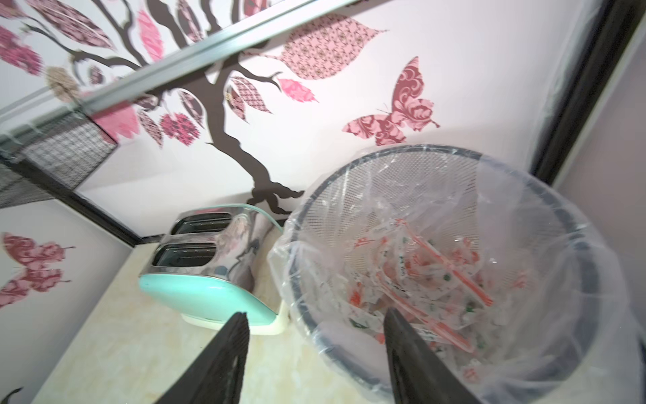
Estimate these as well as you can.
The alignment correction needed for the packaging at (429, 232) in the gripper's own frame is 16 cm to the right and 10 cm down.
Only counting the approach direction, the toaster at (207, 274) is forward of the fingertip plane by 20 cm.
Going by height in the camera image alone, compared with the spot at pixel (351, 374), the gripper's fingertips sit higher.
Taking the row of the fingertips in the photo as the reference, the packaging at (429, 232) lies above it.
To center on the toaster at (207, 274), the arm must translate left.
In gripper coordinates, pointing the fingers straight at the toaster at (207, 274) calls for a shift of 17 cm to the left and 17 cm down.
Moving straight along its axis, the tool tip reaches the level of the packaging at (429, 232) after 20 cm.
